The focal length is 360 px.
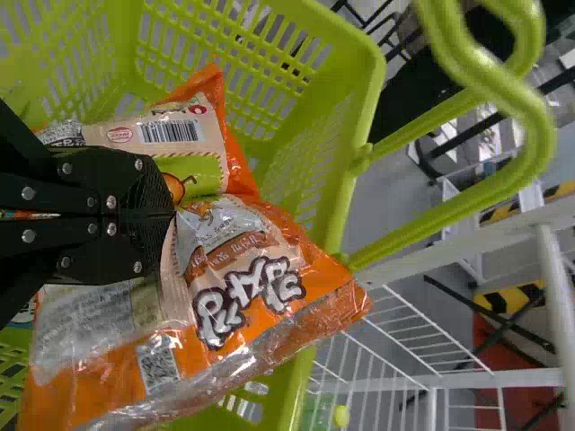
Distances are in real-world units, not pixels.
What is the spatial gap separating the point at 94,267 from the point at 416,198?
6.939 ft

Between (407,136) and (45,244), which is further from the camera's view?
(407,136)

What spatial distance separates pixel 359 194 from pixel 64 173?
171.2 centimetres

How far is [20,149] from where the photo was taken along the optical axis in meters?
0.09

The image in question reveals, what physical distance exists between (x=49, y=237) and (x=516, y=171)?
6.07 inches

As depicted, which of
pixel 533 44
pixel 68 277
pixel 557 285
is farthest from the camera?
pixel 557 285

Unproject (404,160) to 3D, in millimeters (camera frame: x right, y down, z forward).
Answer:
(700, -330, 2189)

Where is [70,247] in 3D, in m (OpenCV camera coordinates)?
(-0.070, 0.011, 0.111)

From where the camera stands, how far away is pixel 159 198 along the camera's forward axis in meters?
0.16

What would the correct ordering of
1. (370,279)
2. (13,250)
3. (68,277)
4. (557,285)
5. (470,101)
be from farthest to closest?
(370,279), (557,285), (470,101), (68,277), (13,250)

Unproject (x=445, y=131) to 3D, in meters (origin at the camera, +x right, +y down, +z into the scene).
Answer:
(1.189, -0.637, 2.730)

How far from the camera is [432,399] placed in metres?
0.52

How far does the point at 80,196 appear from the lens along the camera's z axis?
11.2cm

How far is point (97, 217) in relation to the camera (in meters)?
0.12

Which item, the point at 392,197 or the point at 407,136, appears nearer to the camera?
the point at 407,136

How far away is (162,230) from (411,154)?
2.29 m

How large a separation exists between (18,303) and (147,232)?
0.195 feet

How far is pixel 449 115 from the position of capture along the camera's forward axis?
7.32 inches

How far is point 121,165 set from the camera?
132 mm

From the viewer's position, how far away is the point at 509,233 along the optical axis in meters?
0.28

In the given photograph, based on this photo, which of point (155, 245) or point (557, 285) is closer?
point (155, 245)

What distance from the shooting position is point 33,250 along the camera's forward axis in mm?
96

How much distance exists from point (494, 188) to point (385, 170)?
1.94 m
